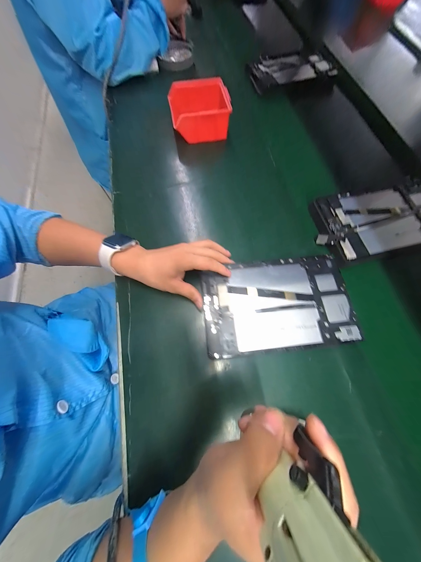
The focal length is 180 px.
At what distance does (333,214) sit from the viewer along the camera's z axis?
364mm

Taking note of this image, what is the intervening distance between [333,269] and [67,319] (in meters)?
0.485

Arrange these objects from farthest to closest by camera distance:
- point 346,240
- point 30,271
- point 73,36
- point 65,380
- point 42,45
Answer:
point 30,271, point 42,45, point 73,36, point 346,240, point 65,380

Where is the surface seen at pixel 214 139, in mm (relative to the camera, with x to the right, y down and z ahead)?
(9, -359, 459)

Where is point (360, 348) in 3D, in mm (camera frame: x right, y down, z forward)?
(394, 177, 478)

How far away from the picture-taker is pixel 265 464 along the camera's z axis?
4.38 inches

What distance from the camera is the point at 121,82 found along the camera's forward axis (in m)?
0.530

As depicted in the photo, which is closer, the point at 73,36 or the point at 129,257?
the point at 129,257

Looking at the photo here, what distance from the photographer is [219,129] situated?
1.431 ft

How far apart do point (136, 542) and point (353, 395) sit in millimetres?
320

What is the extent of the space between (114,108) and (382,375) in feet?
3.273

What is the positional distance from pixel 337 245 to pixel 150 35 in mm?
709

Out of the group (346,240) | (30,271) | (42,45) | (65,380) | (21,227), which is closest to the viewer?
(21,227)

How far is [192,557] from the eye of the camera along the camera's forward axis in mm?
142

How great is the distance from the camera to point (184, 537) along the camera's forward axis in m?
0.144

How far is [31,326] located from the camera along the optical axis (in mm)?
301

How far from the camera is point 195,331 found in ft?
1.043

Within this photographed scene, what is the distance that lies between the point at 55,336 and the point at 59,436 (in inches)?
5.85

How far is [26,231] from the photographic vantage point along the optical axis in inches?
10.71

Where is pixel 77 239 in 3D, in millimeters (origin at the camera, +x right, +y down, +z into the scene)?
(-225, -69, 307)

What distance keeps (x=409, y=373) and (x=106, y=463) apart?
0.665 m

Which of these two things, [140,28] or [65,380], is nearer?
[65,380]

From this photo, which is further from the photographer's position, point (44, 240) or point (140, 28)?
point (140, 28)
